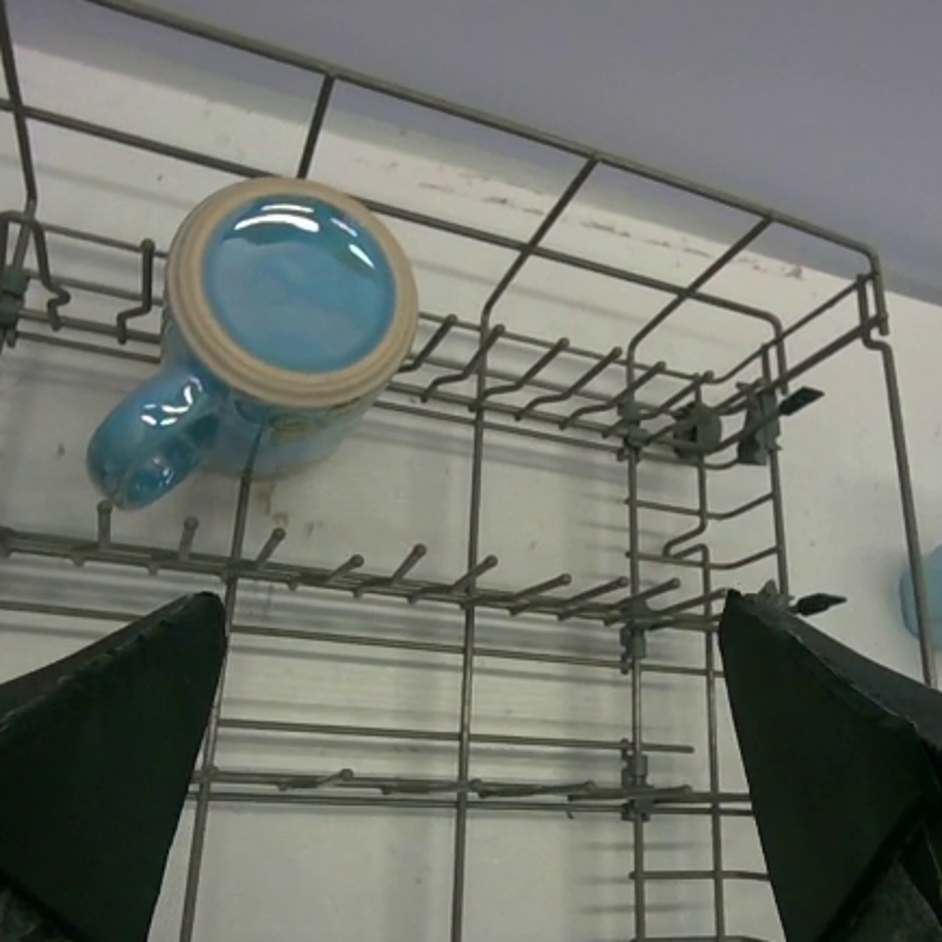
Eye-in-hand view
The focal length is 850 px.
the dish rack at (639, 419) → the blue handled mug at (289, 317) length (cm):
23.3
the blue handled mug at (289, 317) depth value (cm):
27.4
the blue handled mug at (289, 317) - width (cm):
7.0
